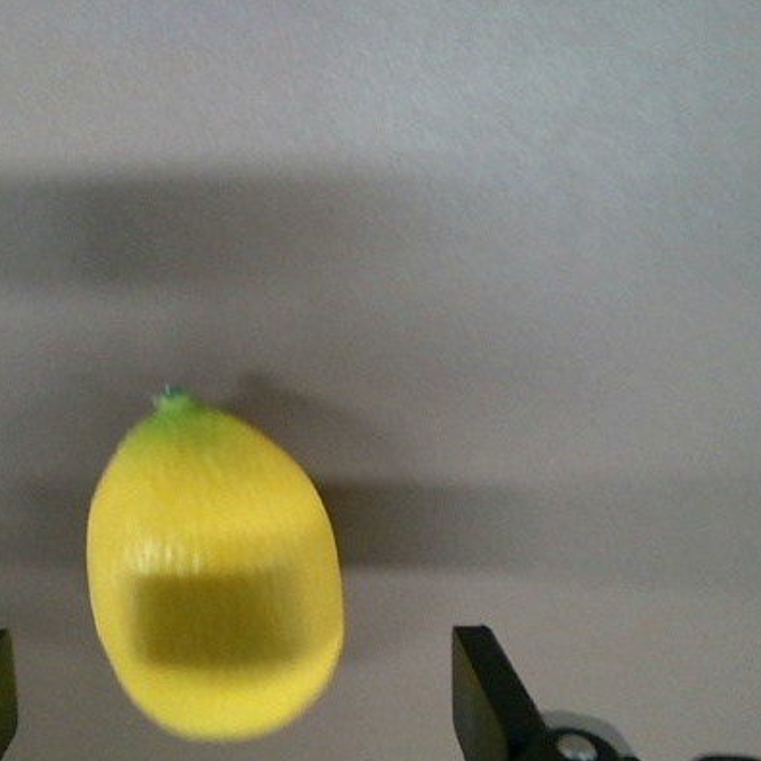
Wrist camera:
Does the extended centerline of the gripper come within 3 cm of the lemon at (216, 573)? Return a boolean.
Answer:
true
